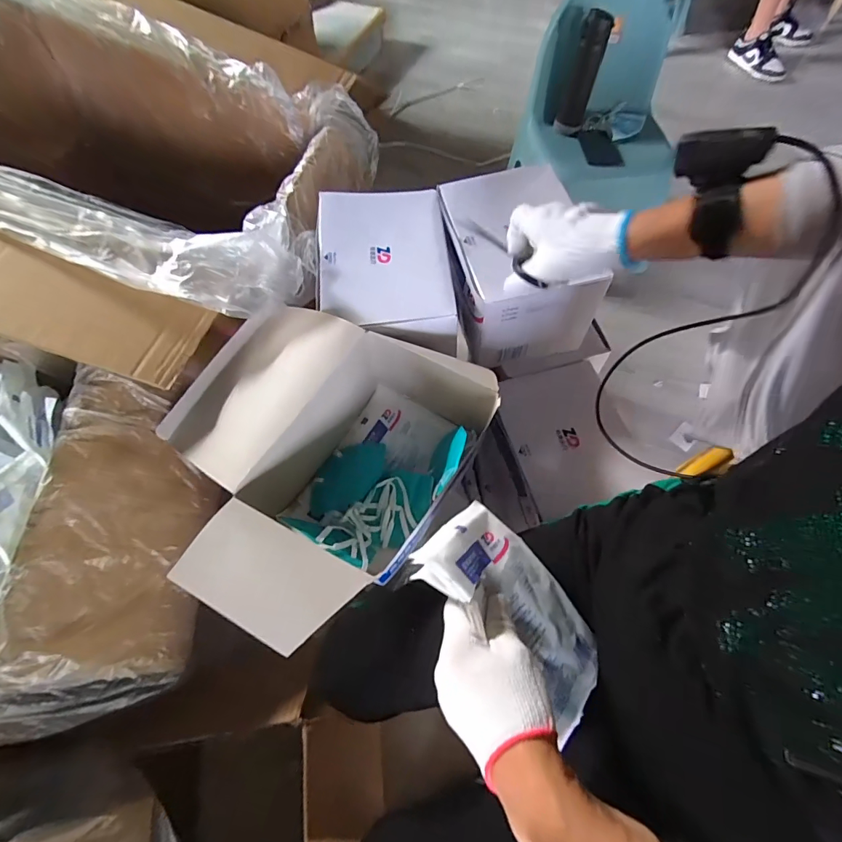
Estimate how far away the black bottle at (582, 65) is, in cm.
107.2
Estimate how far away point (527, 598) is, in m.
0.373
